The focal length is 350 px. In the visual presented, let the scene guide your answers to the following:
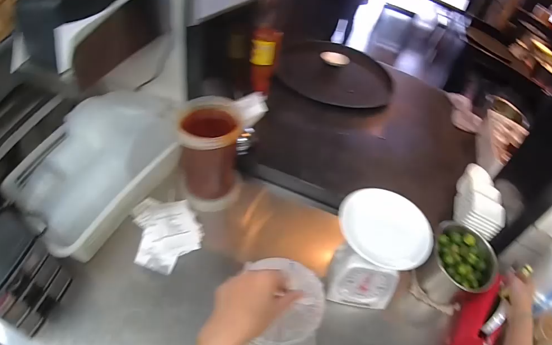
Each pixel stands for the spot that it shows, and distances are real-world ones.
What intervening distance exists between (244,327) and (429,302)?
474 mm

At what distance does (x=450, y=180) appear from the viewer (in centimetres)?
81.7

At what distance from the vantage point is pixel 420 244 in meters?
0.526

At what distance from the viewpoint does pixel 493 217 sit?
2.027 ft

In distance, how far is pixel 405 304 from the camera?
67.0 cm

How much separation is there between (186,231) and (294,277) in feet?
0.818

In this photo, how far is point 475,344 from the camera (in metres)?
0.513

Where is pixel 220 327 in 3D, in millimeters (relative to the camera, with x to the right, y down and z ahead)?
(-59, 154, 322)

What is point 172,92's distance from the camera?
2.347 feet

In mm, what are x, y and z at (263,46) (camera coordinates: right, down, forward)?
(-36, -318, 824)

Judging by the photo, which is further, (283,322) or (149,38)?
(149,38)

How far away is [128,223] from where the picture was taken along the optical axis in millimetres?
655

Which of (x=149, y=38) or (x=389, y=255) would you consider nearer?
(x=389, y=255)

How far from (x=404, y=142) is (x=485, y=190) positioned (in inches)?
10.62

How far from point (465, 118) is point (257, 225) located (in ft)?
2.679

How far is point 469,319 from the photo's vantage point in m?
0.568

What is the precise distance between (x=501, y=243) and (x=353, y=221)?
359 mm

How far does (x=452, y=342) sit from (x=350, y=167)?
0.462 metres

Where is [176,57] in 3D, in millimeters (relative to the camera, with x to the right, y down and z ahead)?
(-205, -241, 662)

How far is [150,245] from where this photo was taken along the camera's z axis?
2.077ft
